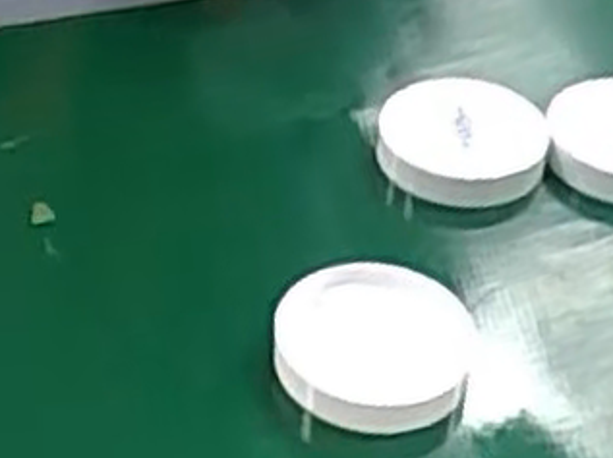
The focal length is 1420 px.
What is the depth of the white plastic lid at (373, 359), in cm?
56.7
